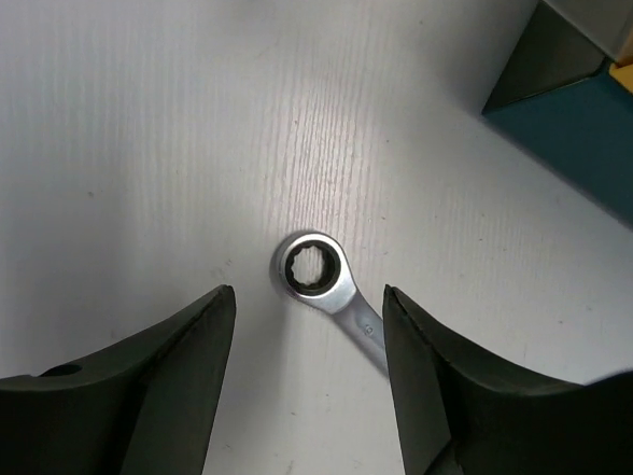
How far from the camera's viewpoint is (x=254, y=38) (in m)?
0.204

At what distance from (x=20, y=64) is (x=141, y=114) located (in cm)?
5.1

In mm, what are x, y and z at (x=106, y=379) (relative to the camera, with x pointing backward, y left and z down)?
(-68, 34, 23)

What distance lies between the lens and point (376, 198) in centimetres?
22.5

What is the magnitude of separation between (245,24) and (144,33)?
0.046 meters

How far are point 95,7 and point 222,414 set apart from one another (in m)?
0.200

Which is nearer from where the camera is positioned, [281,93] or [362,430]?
[281,93]

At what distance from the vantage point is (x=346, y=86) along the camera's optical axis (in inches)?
8.53

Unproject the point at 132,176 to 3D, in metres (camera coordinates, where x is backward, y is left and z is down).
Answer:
(-0.197, 0.085, -0.028)

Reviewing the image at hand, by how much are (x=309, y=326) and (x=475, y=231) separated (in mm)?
110

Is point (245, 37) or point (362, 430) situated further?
point (362, 430)

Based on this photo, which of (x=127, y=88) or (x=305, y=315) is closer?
(x=127, y=88)

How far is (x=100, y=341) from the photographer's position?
0.199 meters

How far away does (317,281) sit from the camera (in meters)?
0.221

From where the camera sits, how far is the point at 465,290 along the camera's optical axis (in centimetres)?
24.3

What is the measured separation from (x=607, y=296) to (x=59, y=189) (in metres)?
0.321

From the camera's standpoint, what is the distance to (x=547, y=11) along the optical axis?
22.4 cm

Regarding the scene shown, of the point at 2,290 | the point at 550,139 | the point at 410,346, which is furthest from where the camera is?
the point at 550,139

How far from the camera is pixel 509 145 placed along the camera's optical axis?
0.241 metres

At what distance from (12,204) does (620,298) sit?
34.9cm

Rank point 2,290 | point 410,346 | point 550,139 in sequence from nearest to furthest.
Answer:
point 410,346 → point 2,290 → point 550,139

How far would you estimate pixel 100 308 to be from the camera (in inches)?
7.78

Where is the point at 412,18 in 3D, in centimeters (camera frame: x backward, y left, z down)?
(-22.2, -5.1, -11.5)
